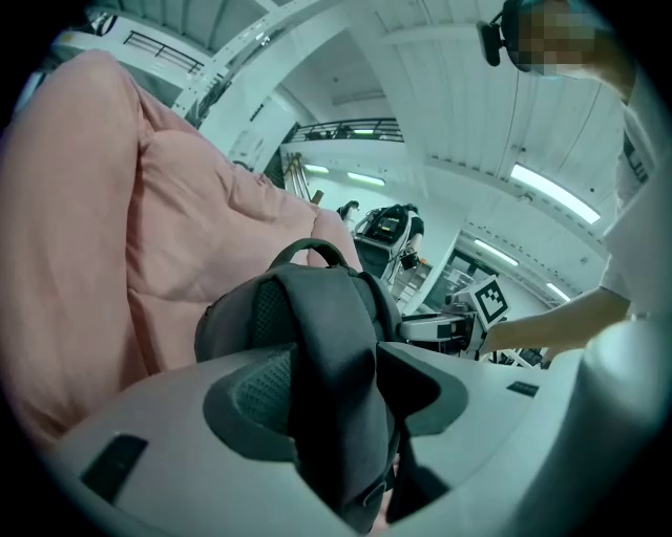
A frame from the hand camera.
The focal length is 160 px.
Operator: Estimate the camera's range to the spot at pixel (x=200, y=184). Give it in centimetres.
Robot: 13.8 centimetres.
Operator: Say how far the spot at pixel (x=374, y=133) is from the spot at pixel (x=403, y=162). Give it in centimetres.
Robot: 127.3 centimetres.
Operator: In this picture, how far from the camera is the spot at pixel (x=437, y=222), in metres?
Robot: 3.150 metres.
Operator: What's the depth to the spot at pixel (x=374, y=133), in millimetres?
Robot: 3210 millimetres.
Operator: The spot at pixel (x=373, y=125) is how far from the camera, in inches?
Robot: 127.1 inches.
